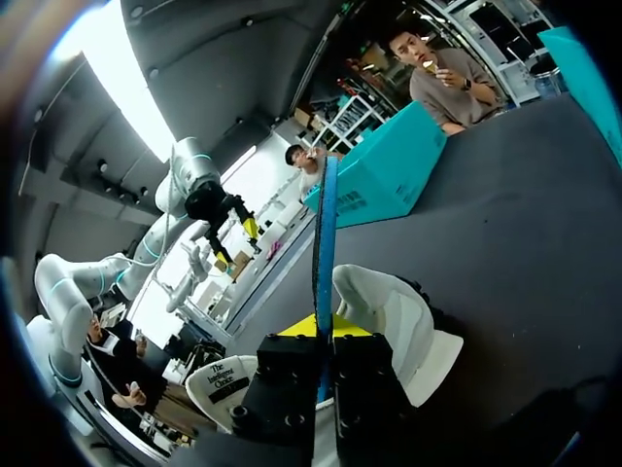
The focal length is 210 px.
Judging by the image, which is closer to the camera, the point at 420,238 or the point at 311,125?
the point at 420,238

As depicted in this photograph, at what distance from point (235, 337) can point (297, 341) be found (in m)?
0.829

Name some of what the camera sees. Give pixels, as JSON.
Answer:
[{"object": "blue-edged black insole", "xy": [323, 253]}]

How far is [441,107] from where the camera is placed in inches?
31.53

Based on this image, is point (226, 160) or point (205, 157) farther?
point (226, 160)

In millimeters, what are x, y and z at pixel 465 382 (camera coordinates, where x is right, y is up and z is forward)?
(111, -114, 104)

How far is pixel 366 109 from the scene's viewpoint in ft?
9.425

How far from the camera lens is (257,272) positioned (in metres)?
1.518

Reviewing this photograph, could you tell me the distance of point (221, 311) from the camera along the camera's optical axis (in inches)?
145.00

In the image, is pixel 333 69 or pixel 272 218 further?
pixel 272 218

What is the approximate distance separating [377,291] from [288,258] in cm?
92.0

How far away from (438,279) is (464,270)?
34 millimetres

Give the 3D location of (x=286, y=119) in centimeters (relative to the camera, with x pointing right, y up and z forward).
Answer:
(-107.7, 322.6, 472.6)

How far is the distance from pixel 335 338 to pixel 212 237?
44.0cm

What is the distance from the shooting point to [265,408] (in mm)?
49

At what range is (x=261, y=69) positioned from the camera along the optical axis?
9.673 feet

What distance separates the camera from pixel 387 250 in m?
0.346

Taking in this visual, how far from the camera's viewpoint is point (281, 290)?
2.230ft
